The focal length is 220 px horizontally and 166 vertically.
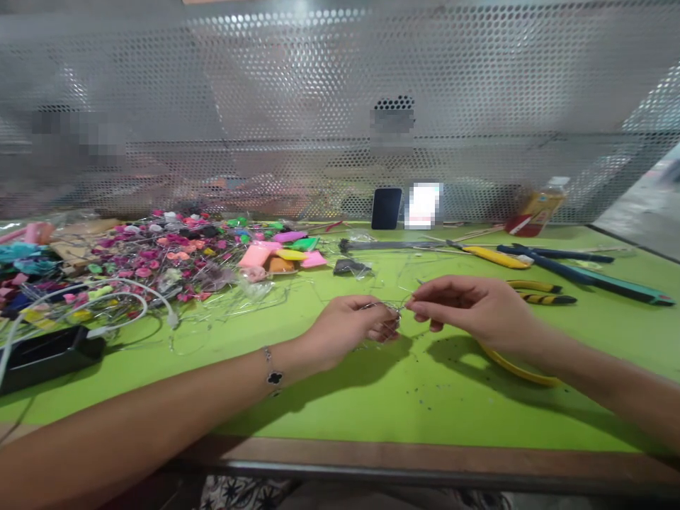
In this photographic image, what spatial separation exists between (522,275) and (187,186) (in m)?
1.118

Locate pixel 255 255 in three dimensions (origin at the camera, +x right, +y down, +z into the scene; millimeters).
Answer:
(-175, 1, 451)

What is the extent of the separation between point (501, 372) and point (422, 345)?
90 mm

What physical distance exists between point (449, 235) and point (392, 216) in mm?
168

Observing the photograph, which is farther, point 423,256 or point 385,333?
point 423,256

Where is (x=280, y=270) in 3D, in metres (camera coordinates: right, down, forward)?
(-0.118, 0.040, 0.432)

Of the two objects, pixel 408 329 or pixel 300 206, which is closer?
pixel 408 329

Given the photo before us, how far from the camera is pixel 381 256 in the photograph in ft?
1.687

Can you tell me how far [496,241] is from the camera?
1.947 feet

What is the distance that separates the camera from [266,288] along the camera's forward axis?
0.394m

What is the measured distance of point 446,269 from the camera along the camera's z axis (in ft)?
1.561

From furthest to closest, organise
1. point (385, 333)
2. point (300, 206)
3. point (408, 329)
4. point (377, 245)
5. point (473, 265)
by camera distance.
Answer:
point (300, 206) → point (377, 245) → point (473, 265) → point (408, 329) → point (385, 333)

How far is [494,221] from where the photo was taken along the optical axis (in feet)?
2.289

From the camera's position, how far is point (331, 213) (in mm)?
738

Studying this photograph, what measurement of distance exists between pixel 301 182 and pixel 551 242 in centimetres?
88.2

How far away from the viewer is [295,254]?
46.8 centimetres

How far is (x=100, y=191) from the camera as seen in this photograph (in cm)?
68.8

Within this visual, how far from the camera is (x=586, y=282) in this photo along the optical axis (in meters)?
0.428

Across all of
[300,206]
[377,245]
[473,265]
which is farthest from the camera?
[300,206]

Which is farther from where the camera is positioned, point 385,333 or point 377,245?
point 377,245

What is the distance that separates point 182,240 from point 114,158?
1140 millimetres

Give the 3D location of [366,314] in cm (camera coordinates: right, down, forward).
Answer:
(2.8, 8.6, 24.6)

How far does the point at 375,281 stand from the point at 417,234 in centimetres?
27.3
